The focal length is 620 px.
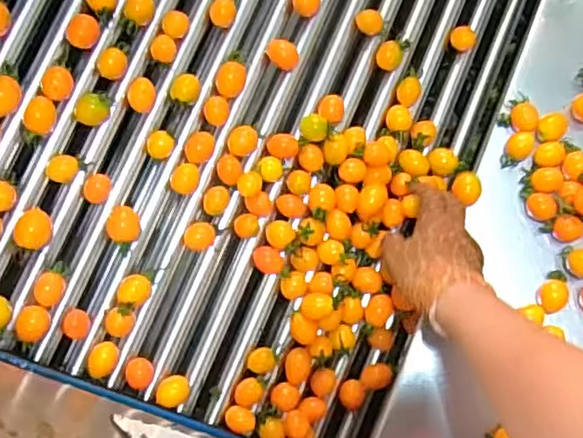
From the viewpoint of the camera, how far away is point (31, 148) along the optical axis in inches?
19.68

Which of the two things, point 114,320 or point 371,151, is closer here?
point 114,320

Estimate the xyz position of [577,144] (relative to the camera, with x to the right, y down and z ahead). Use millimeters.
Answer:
(256, -67, 556)

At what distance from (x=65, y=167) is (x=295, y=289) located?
0.225 meters

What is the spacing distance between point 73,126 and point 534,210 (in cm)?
40.2

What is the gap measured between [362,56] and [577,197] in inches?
9.15

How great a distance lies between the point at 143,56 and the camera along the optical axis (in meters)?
0.529

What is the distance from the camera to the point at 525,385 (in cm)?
31.8

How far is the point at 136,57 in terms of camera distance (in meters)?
0.526

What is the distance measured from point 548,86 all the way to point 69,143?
43.2 centimetres

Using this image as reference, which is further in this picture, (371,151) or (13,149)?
(371,151)

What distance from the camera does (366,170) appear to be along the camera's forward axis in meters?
0.574

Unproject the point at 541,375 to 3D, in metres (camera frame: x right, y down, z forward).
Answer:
(0.127, 0.079, 0.314)

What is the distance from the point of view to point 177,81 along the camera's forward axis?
533mm

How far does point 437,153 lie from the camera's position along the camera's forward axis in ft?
1.980

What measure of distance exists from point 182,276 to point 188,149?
0.111 m

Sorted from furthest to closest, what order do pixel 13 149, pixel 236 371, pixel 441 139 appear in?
pixel 441 139 > pixel 236 371 > pixel 13 149

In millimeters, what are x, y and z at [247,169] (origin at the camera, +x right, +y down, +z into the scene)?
(-40, -45, 556)

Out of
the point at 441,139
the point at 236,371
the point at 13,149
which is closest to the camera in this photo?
the point at 13,149

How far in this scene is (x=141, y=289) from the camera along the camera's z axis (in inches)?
20.53

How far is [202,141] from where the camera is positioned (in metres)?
0.538

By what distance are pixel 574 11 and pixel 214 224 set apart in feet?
1.277
